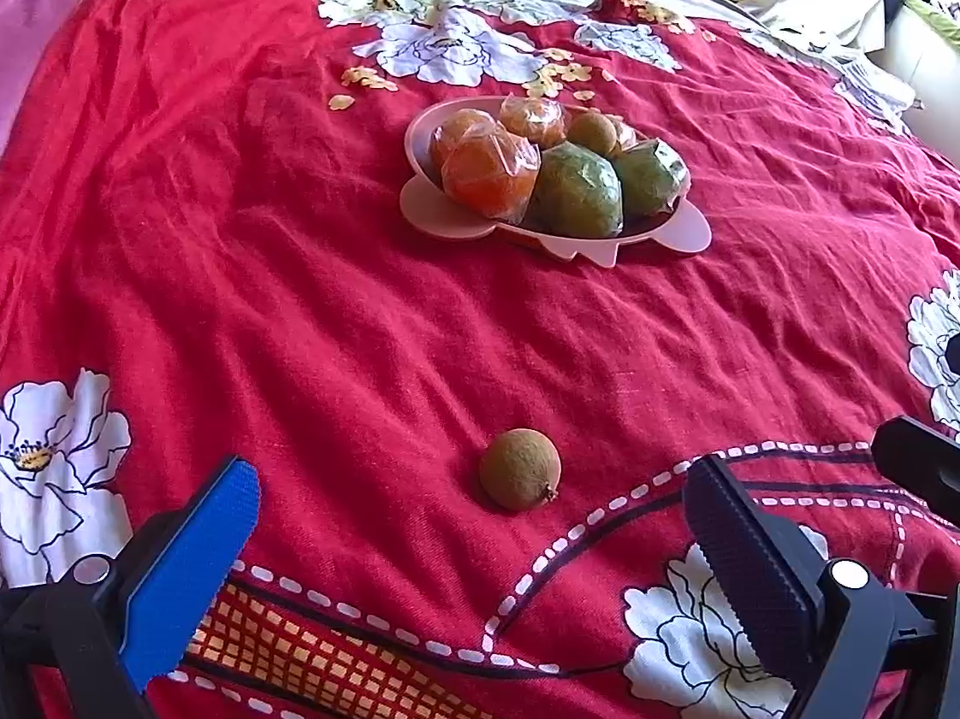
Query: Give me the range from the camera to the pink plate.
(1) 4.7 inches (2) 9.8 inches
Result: 2
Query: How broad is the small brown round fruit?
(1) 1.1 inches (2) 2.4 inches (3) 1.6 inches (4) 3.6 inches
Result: 1
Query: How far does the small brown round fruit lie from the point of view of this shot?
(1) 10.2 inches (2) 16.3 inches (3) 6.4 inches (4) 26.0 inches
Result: 3
